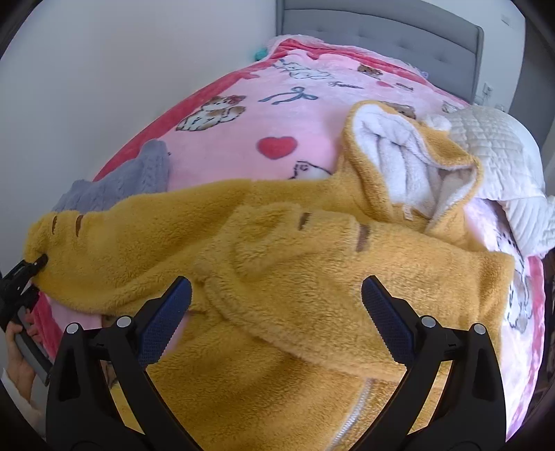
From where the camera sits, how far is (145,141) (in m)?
0.49

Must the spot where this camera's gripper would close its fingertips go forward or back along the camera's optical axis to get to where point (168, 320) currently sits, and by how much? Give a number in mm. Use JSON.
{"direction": "back", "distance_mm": 50}

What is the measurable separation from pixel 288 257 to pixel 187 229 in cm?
13.5

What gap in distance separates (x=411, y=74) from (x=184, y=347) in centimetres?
138.4

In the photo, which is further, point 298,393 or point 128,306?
point 128,306

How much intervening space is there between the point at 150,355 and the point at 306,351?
15.1 cm

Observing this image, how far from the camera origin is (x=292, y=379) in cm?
16.3

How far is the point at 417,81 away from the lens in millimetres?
761

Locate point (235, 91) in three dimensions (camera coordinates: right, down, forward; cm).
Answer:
(-14.3, -45.7, 64.7)

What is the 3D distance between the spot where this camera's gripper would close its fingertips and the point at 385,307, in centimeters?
6.8

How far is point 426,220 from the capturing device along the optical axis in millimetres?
290

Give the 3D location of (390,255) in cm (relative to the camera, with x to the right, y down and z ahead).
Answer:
(12.8, 3.9, 21.4)

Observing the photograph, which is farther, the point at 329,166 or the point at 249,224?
the point at 329,166

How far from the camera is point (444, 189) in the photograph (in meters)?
0.28

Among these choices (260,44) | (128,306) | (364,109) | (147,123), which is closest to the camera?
(128,306)

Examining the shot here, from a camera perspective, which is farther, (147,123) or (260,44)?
(260,44)

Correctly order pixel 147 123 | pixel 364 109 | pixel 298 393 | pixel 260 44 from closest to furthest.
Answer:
pixel 298 393 → pixel 364 109 → pixel 147 123 → pixel 260 44

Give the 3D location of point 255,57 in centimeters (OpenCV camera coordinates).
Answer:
(-13.3, -107.2, 109.9)

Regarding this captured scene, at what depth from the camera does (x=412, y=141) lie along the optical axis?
12.80 inches

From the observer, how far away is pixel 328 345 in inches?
6.50

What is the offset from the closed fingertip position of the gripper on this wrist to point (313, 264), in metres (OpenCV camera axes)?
(0.036, 0.007, 0.079)

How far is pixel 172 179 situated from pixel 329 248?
0.34 metres

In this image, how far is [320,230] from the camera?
0.22m

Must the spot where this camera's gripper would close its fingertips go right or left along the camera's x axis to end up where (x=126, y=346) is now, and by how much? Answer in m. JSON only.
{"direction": "left", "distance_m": 0.052}

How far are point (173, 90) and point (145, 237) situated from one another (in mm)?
826

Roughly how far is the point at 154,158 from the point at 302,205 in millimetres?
287

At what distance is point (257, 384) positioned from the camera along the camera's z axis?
16.2 cm
